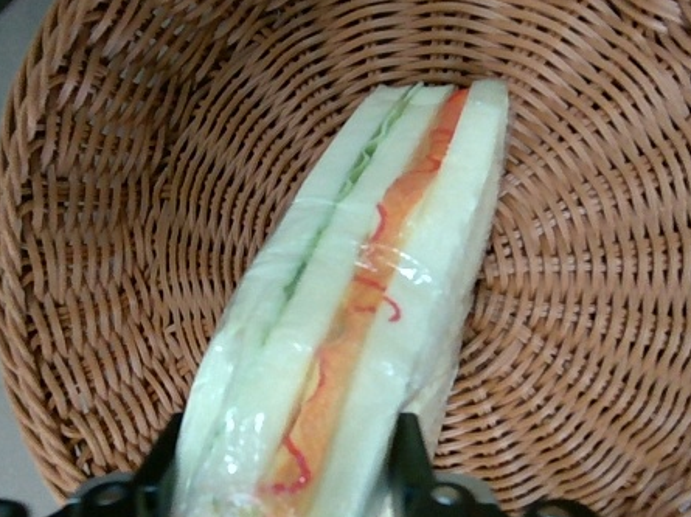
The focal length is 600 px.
Please determine whether the point at (597, 6) is closer to the camera than the sandwich at (354, 334).
=> No.
What's the z-distance of the point at (81, 458) from the camera? Tell me briefly.
=> The point at (81, 458) sits 8.5 inches from the camera.
Work out how far the point at (97, 489) is from the camera's viewpoint. Tell me briefly.
=> Relative to the camera, the point at (97, 489) sits at a depth of 4.6 inches.
Compute the depth of the point at (174, 92) in camera coordinates. Tell me briefly.
=> The range from the camera to the point at (174, 92) is 8.8 inches.
The point at (17, 300): less than 10 inches from camera?
=> Yes.
